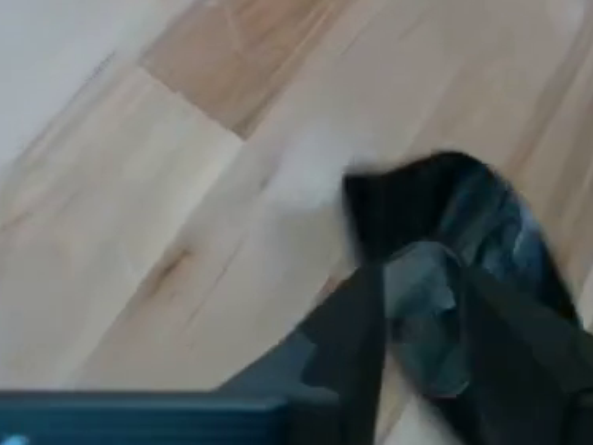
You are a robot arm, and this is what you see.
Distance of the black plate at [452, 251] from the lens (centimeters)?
Approx. 13.7 centimetres
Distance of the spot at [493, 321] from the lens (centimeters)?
Approx. 7.8 centimetres
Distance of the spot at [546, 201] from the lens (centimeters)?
Approx. 17.1 centimetres
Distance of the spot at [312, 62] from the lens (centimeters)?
Approx. 15.5 centimetres
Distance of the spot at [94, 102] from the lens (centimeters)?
Approx. 14.1 centimetres
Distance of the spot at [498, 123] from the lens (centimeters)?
Approx. 16.9 centimetres
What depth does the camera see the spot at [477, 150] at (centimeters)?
Approx. 16.6 centimetres
